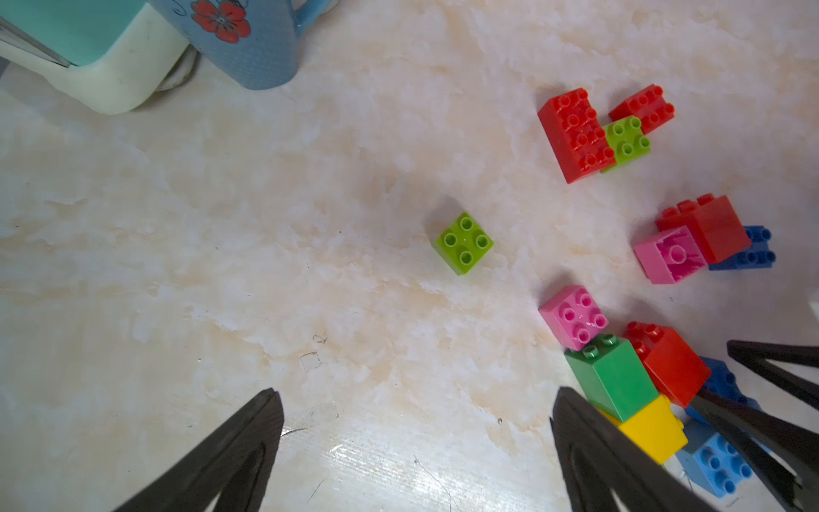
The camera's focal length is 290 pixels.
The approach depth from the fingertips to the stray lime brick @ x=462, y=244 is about 11.9 centimeters.
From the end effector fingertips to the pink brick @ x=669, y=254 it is 22.9 centimeters.
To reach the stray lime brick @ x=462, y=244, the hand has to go right.
